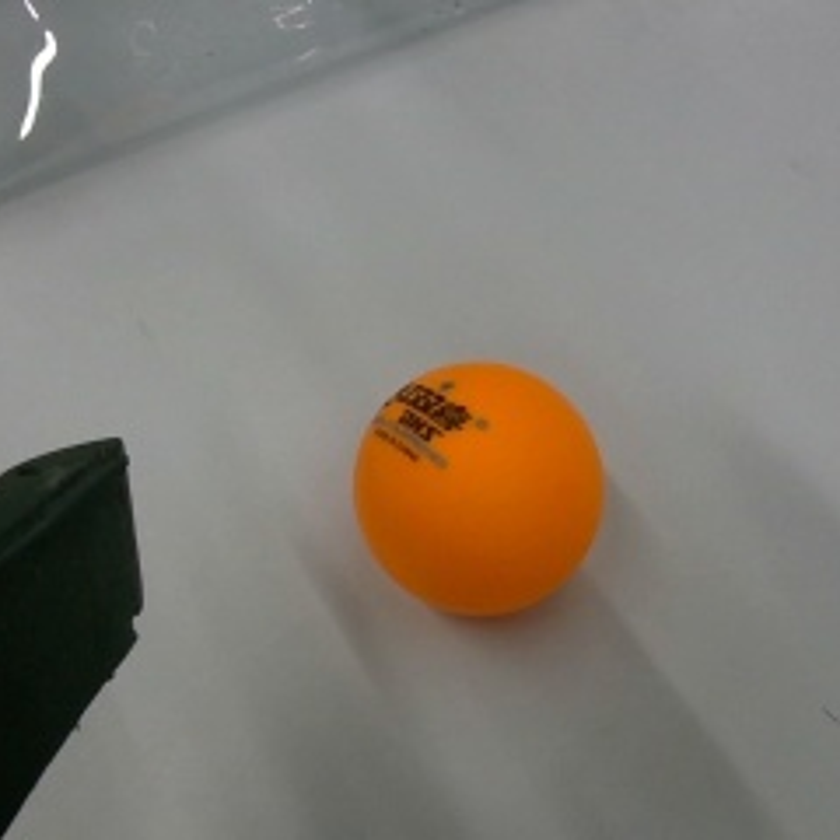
From the image, the width of the orange ping-pong ball located at x=481, y=484 is estimated at 0.037 meters.
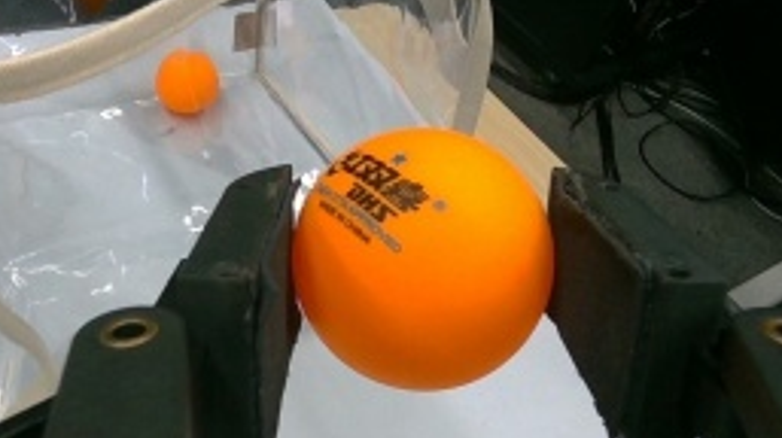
From the image, the width of the ball within located at x=187, y=80 is estimated at 0.040 meters.
